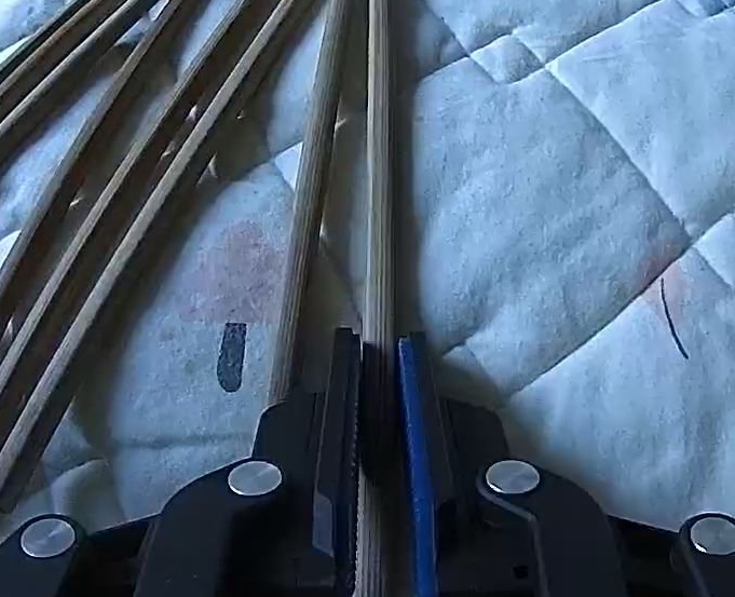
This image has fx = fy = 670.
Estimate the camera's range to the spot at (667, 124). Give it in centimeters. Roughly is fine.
15 centimeters.
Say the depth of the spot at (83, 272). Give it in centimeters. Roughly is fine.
14 centimeters.
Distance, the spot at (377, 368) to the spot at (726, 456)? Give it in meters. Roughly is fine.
0.07 meters.
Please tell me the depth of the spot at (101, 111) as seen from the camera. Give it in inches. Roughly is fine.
6 inches.
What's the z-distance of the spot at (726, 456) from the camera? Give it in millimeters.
116 millimeters.
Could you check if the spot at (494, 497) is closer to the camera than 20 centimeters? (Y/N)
Y.
